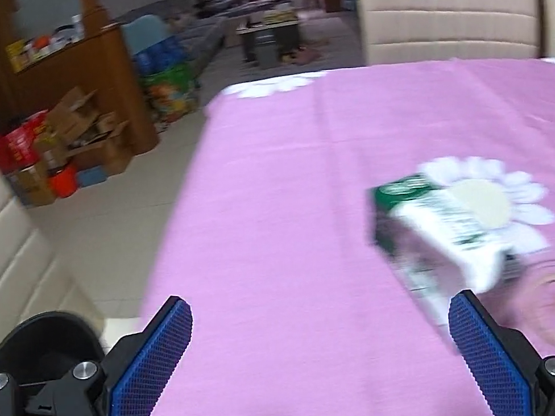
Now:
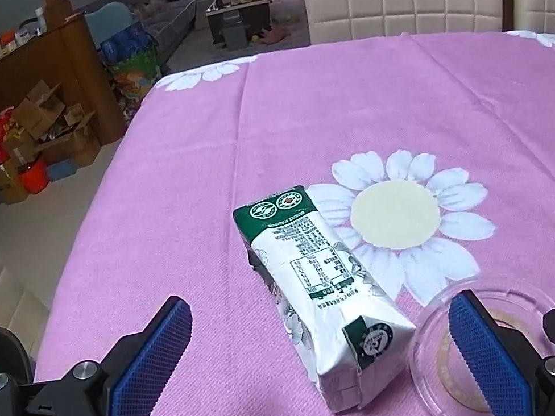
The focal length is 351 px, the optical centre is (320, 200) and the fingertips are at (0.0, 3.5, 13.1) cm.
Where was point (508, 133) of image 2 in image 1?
out of view
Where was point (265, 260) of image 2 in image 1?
[416, 221]
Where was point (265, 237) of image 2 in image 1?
[404, 206]
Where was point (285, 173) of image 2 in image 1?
[382, 170]
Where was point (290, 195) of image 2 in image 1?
[412, 179]
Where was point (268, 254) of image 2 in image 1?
[418, 217]
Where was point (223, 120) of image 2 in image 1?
[311, 125]
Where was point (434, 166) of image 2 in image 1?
[502, 169]
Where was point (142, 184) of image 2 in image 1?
[242, 175]
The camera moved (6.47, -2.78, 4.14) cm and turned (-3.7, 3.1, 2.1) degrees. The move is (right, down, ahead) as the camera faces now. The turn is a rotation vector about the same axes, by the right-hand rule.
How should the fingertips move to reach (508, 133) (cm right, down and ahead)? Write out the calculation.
Match in image 1: out of view, so can't triangulate
Depth ≈ 27.8 cm
Right of the camera ≈ 16.9 cm
Down from the camera ≈ -6.0 cm
Offset = (right, down, depth) - fingertips = (16.9, -6.0, 27.8) - (0.0, 3.5, 13.1) = (16.9, -9.5, 14.7) cm
If I closed now, would that point be between the fingertips? no
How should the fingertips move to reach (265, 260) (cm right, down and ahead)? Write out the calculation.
Match in image 1: (416, 221)
Lens distortion: small
Without the rotation = (416, 221) rotated by (3.7, -3.1, -2.1) degrees = (396, 195)
Parallax in x = 396 - 265 = 131 px
Pixels from centre = 396 - 320 = 76 px
Depth = (focal length * move right - pixels from centre * move ahead) / parallax = (351 * 6.47 - 76 * 4.14) / 131 = (2270.97 - 314.64) / 131 = 1956.33 / 131 = 14.9 cm
Right of the camera = (x - centre x) * depth / focal length = (265 - 320) * 14.9 / 351 = -2.3 cm
Down from the camera = (y - centre y) * depth / focal length = (260 - 200) * 14.9 / 351 = 2.5 cm
Offset = (right, down, depth) - fingertips = (-2.3, 2.5, 14.9) - (0.0, 3.5, 13.1) = (-2.3, -1.0, 1.8) cm
If I closed now, would that point be between the fingertips? no
